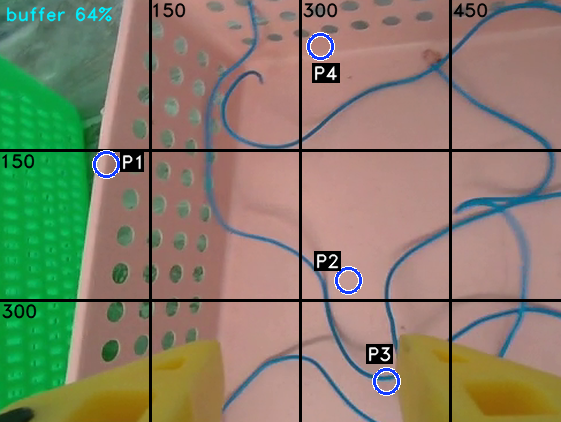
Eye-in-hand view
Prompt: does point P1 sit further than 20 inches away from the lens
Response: nope

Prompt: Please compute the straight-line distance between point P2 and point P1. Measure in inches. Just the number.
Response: 4.6

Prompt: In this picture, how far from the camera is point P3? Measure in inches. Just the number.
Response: 7.7

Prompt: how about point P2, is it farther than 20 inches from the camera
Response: nope

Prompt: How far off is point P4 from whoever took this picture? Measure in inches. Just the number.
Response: 8.6

